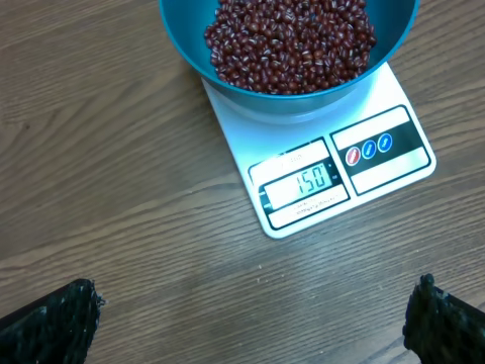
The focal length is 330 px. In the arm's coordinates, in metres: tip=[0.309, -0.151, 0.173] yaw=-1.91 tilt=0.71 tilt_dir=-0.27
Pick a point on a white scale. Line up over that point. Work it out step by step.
White scale: at (393, 166)
Spot straight below the gripper: (267, 278)
Offset right in the image ≈ 0.101 m
Offset up in the image ≈ 0.089 m
Image right, in the arm's axes = (cos(yaw), sin(yaw)) = (cos(-1.91), sin(-1.91)) = (-0.333, -0.943)
Image up, in the arm's axes = (-sin(yaw), cos(yaw)) = (0.943, -0.333)
Move = offset right · image right + offset up · image up = 0.101 · (-0.333, -0.943) + 0.089 · (0.943, -0.333) = (0.050, -0.125) m
Target = tip + move = (0.309, -0.151) + (0.050, -0.125) = (0.359, -0.276) m
Distance to move = √(0.050² + (-0.125)²) = 0.135 m
Lined up to begin with (within 0.02 m)? 0.135 ≥ 0.02, so no
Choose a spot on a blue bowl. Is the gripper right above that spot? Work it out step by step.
Blue bowl: at (181, 51)
Spot straight below the gripper: (267, 278)
Offset right in the image ≈ -0.051 m
Offset up in the image ≈ 0.135 m
Image right, in the arm's axes = (cos(yaw), sin(yaw)) = (cos(-1.91), sin(-1.91)) = (-0.333, -0.943)
Image up, in the arm's axes = (-sin(yaw), cos(yaw)) = (0.943, -0.333)
Move = offset right · image right + offset up · image up = -0.051 · (-0.333, -0.943) + 0.135 · (0.943, -0.333) = (0.144, 0.003) m
Target = tip + move = (0.309, -0.151) + (0.144, 0.003) = (0.453, -0.148) m
Distance to move = √(0.144² + 0.003²) = 0.144 m
Lined up (within 0.02 m)? 0.144 ≥ 0.02, so no
